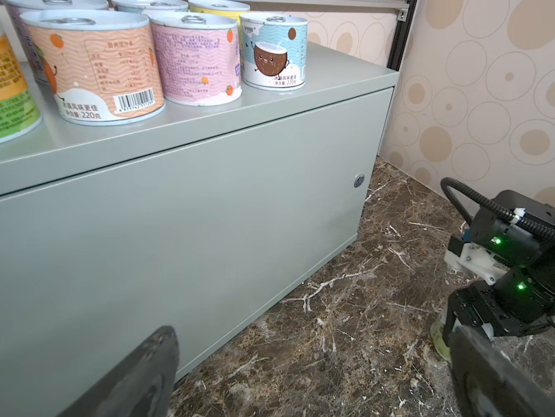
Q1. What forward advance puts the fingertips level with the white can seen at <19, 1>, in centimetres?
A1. 20.0 cm

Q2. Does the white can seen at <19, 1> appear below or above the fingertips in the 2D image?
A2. above

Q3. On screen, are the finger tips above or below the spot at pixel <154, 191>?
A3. below

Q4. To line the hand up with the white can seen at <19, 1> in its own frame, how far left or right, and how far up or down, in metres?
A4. 0.234 m left, 0.110 m up

